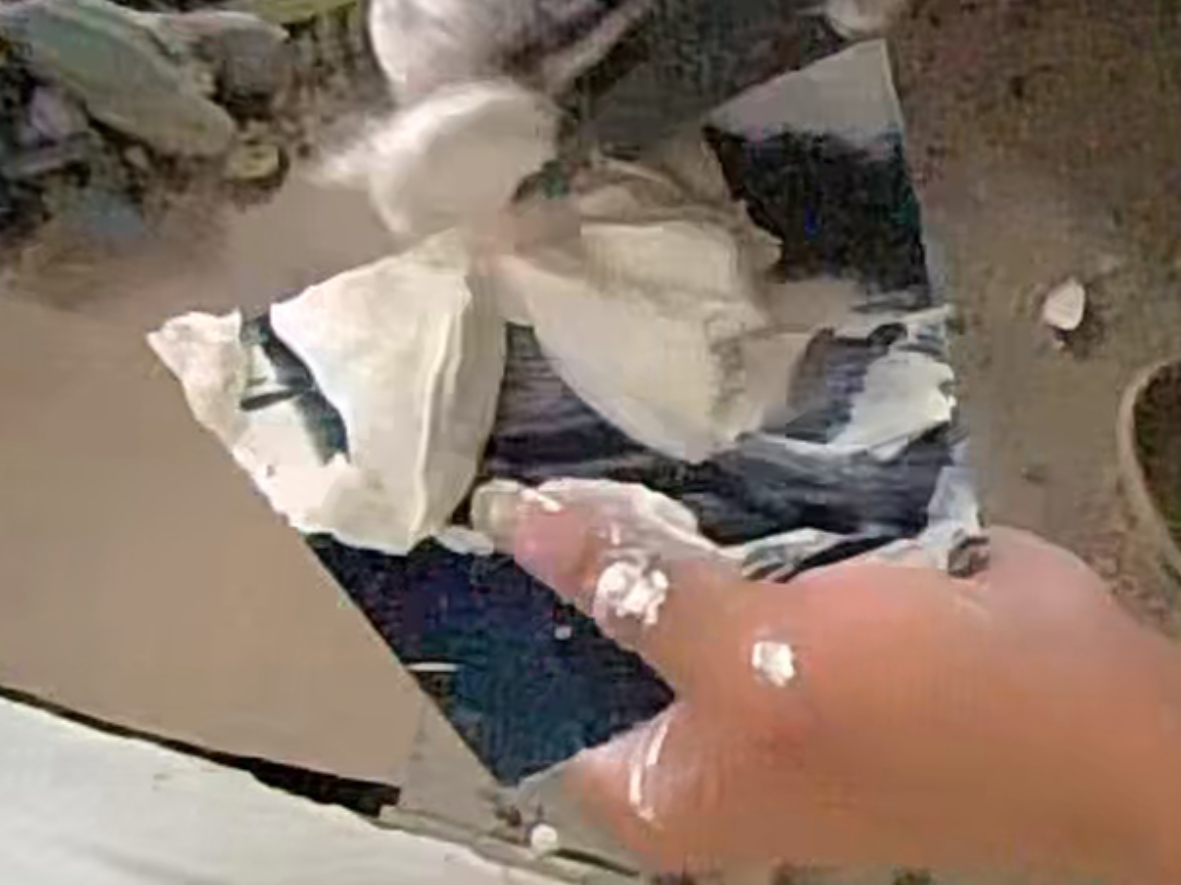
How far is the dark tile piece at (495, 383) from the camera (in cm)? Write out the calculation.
Edge pixels: (164, 364), (890, 74)
Physical span: about 13.9 cm
Apparent span = sqrt((890 - 164)^2 + (364 - 74)^2) = 782 px
Focal length: about 1550 px
Depth = focal length * physical span / apparent span = 1550 * 13.9 / 782 = 27.6 cm
